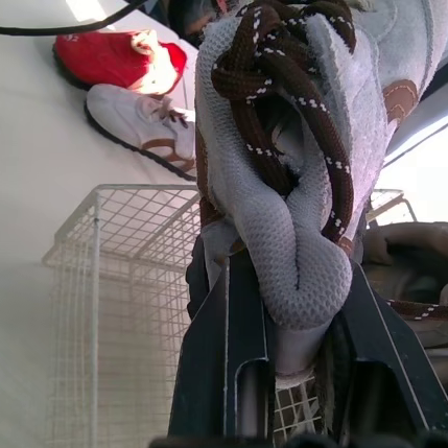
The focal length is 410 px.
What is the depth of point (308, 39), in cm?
7.5
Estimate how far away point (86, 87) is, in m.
0.457
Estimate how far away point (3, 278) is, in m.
0.302
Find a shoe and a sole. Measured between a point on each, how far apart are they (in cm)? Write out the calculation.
Shoe: at (143, 124), depth: about 44.2 cm
Sole: at (95, 124), depth: about 44.3 cm
Gap across the image: about 5.3 cm
Depth gap = 44.3 - 44.2 = 0.1 cm
Straight-line distance = sqrt(gap across the image^2 + depth gap^2) = sqrt(5.3^2 + 0.1^2) = 5.3 cm
